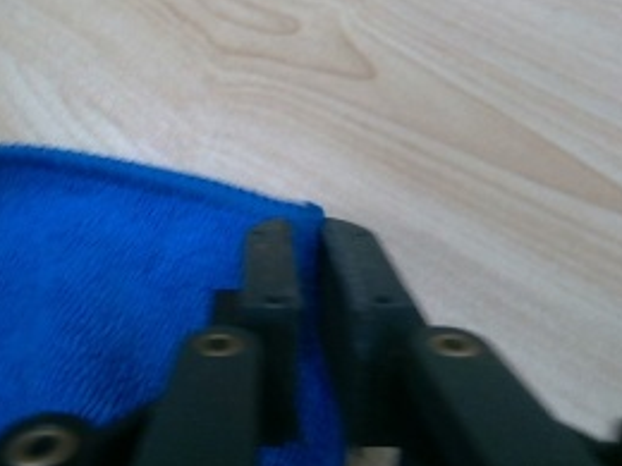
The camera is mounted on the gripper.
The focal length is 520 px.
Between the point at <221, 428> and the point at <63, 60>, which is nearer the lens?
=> point at <221, 428>
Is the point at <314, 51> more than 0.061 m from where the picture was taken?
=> Yes.
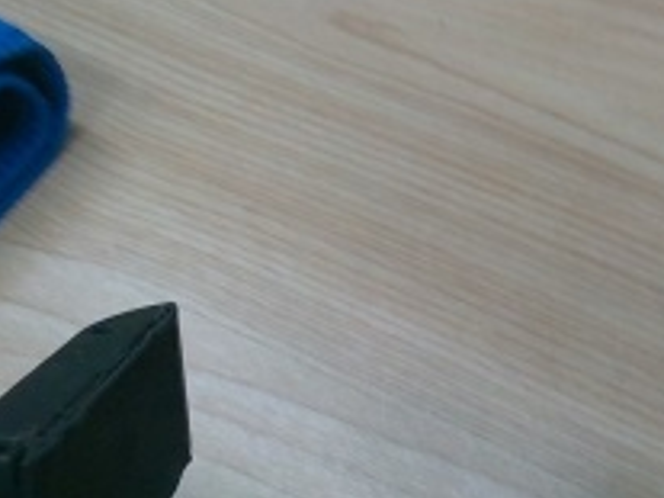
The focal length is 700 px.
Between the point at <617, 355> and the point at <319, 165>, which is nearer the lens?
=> point at <617, 355>
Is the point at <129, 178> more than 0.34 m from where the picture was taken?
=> No.
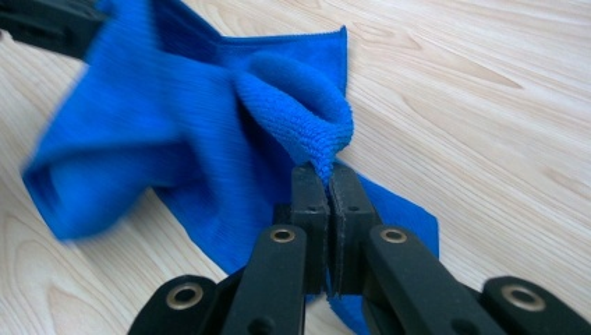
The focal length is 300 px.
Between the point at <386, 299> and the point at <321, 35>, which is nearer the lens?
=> point at <386, 299>
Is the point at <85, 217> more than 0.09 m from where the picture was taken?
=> Yes.
